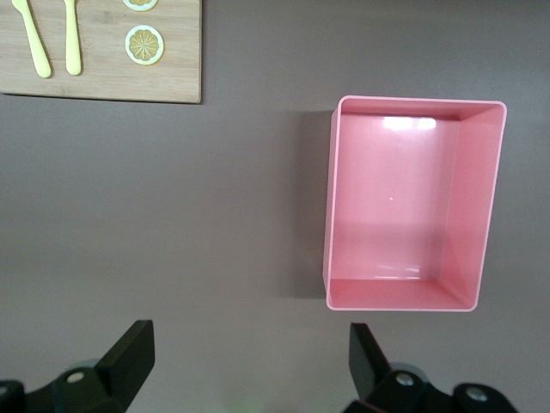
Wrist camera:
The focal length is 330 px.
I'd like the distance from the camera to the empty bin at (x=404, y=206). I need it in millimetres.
Roughly 587 millimetres

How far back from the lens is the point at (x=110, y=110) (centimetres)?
Roughly 54.8 centimetres

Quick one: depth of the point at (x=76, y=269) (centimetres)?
Roughly 59.9 centimetres

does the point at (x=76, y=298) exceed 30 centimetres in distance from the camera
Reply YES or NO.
YES

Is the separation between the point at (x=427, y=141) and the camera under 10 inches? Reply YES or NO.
NO

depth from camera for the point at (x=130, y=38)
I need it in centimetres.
Roughly 52.2 centimetres

